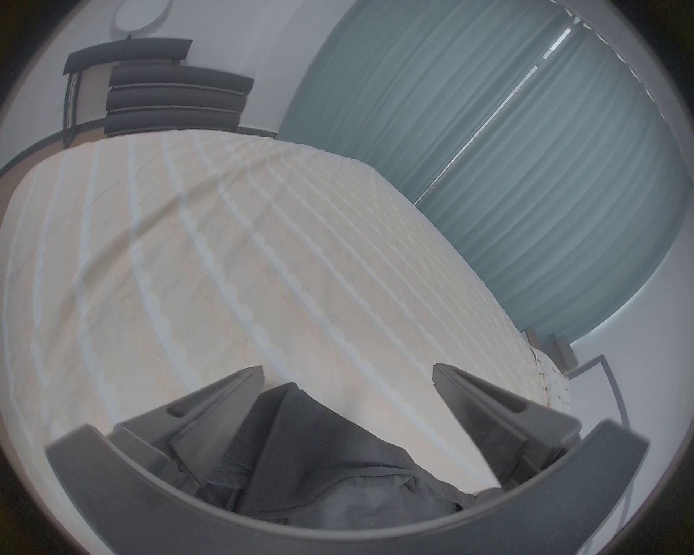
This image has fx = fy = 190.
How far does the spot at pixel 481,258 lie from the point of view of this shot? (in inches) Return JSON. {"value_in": 44.9}
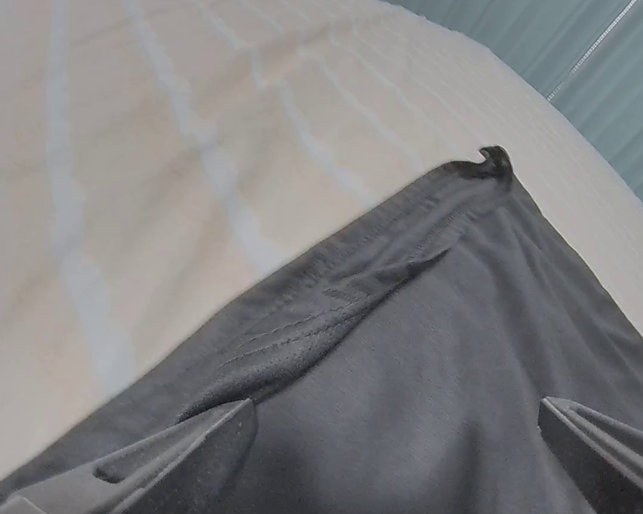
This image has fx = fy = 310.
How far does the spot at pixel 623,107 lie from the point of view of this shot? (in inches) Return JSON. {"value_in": 32.9}
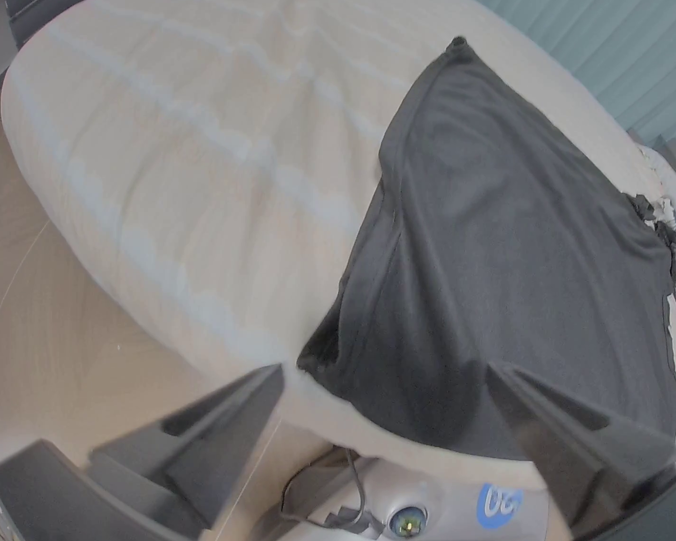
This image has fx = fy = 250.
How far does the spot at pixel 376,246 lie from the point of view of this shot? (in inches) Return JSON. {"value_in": 4.8}
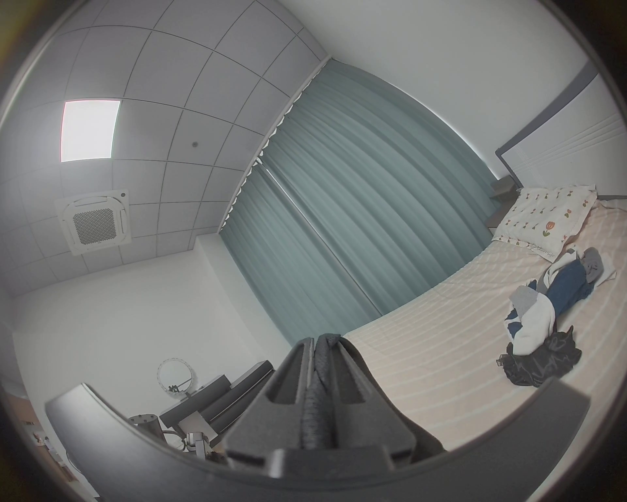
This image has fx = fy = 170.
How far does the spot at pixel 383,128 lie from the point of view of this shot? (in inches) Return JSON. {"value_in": 52.7}
